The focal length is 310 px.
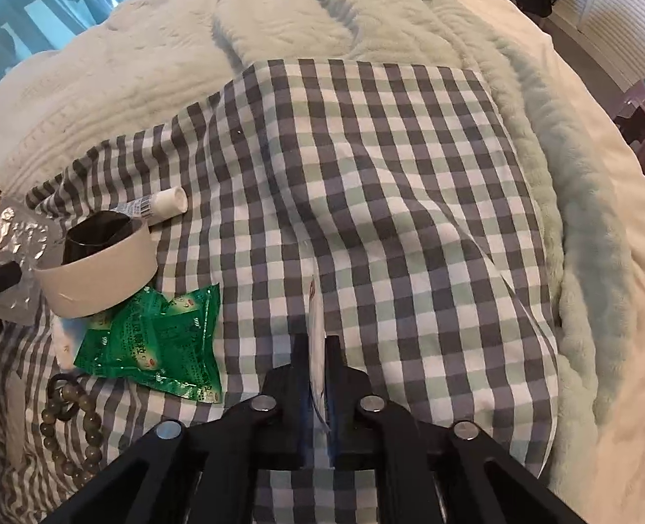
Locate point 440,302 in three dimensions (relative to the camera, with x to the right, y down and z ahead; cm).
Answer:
(5.4, 1.8, 13.0)

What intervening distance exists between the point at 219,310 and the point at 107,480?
0.109m

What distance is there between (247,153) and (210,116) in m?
0.048

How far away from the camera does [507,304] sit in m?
0.121

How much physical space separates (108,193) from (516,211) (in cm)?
28.0

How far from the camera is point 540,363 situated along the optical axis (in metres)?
0.108

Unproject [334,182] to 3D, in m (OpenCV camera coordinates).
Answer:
(0.006, -0.040, 0.149)

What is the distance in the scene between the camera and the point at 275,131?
0.500ft

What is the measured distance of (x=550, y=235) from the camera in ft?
0.505

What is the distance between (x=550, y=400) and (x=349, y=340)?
0.103 metres

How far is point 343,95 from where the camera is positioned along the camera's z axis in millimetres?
164

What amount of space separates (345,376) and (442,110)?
0.168 metres

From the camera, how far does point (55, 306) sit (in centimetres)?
11.2

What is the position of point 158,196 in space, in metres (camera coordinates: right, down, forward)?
(-0.099, -0.040, 0.161)

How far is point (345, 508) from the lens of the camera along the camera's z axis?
106 millimetres

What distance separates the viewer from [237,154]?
167 millimetres

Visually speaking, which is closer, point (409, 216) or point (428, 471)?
point (428, 471)

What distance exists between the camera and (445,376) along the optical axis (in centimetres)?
11.9

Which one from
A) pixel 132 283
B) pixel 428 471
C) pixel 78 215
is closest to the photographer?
pixel 428 471

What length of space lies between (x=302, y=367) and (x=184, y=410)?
80 millimetres

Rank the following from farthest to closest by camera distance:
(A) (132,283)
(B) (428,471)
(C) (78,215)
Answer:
(C) (78,215)
(A) (132,283)
(B) (428,471)

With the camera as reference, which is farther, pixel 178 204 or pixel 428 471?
pixel 178 204
